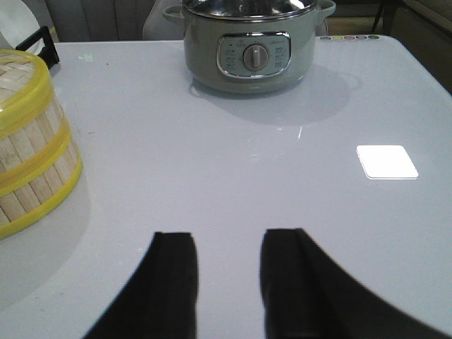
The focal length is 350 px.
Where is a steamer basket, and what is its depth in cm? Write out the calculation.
Position in the image: (39, 155)
Endpoints: (40, 59), (40, 217)
Apparent span = 217 − 59 = 158 px
Physical span ≈ 19.5 cm
Distance = focal length × physical span ÷ apparent span = 350 × 19.5 ÷ 158 = 43.2 cm
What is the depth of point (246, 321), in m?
0.32
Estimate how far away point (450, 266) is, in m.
0.35
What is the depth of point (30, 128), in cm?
37.8
